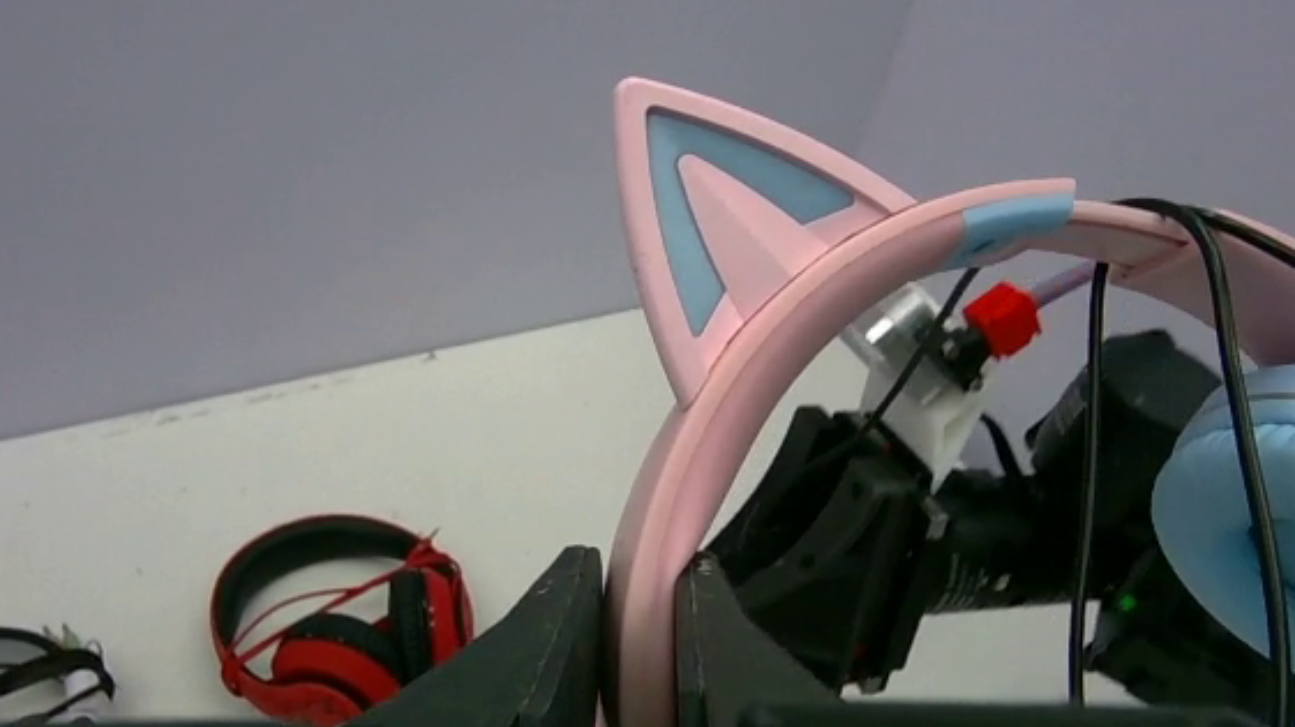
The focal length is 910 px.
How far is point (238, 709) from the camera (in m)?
0.59
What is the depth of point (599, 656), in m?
0.13
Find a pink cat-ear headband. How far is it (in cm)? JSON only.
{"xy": [767, 238], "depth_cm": 14.4}
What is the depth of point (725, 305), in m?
0.14
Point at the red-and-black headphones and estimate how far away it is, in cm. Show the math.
Position in the image: (335, 663)
Edge pixels: (221, 673), (439, 552)
Span in the image = √((439 − 221)² + (673 − 552)²) = 249 px
Physical span ≈ 15.9 cm
Depth = focal length × physical span ÷ span in the image = 910 × 15.9 ÷ 249 = 58.1 cm
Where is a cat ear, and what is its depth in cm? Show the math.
Position in the image: (737, 201)
Edge pixels: (616, 98), (781, 284)
Span in the image = √((781 − 616)² + (284 − 98)²) = 249 px
Physical span ≈ 3.9 cm
Depth = focal length × physical span ÷ span in the image = 910 × 3.9 ÷ 249 = 14.3 cm
